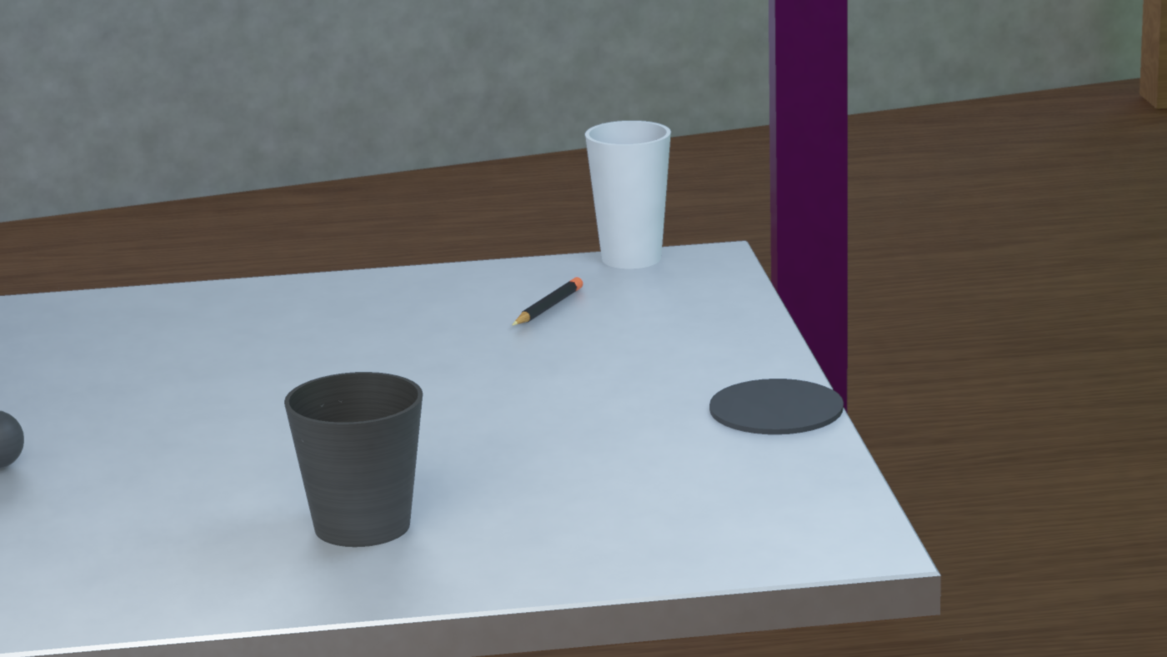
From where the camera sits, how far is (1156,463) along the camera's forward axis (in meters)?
3.597

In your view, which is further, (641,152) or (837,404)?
(641,152)

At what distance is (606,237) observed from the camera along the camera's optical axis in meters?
2.171

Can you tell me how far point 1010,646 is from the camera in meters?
3.133

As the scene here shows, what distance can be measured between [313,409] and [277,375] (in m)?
0.256

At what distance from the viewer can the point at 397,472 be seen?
1694 millimetres

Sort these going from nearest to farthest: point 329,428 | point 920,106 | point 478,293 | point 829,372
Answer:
1. point 329,428
2. point 478,293
3. point 829,372
4. point 920,106

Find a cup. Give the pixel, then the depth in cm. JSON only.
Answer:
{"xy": [629, 190], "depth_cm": 214.4}

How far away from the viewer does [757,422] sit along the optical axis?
6.110ft

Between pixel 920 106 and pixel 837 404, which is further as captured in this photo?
pixel 920 106

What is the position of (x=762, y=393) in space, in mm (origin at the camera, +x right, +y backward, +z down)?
(124, -1911, 45)

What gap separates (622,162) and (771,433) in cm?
35.8

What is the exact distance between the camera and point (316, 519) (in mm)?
1713

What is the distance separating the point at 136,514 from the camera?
1765 millimetres

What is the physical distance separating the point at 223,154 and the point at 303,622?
3.248 m

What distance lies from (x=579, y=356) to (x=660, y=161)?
21.9 cm

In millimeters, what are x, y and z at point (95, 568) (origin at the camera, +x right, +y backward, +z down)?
(-299, -1692, 147)

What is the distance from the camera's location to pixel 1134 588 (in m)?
3.261
